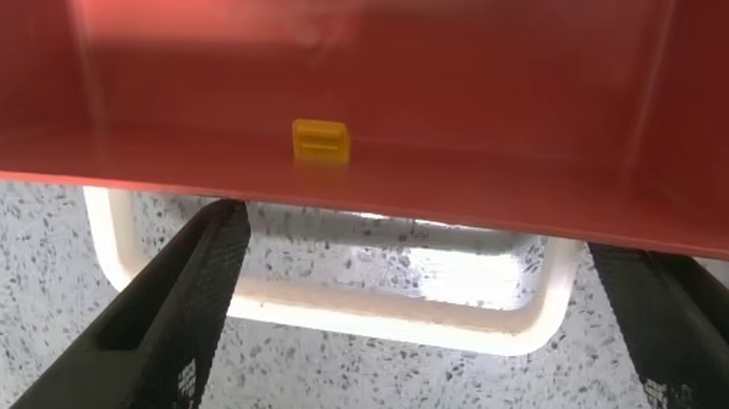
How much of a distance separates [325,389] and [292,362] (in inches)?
0.79

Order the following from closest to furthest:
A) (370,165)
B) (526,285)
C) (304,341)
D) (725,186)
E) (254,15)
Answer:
(725,186) → (370,165) → (254,15) → (526,285) → (304,341)

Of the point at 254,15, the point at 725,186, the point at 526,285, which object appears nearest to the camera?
the point at 725,186

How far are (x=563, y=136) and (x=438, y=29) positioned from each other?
49 mm

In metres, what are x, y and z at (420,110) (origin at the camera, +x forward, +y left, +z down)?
(0.144, -0.017, -0.029)

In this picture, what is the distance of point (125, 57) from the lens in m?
0.153

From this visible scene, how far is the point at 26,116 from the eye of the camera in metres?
0.135

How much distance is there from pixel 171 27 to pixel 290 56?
0.128ft

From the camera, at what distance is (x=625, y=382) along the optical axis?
0.600ft

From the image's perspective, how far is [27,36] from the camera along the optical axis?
0.445ft

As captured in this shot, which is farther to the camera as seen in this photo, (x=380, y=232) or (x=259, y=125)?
(x=380, y=232)

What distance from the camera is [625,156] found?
0.446ft

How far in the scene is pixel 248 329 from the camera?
0.206 meters

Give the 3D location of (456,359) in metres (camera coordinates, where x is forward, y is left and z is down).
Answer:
(0.193, -0.039, 0.066)

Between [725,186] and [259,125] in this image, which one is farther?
[259,125]

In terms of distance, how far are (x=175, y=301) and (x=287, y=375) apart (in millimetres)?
142

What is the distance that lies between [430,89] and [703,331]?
95mm

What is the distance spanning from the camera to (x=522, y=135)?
14.1 cm

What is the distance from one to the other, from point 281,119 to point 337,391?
128 mm

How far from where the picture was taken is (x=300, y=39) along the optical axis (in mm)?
144

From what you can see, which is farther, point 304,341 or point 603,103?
point 304,341

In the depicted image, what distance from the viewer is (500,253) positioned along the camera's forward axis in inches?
6.87

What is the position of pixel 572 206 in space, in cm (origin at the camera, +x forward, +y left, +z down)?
(10.1, -4.6, 0.1)
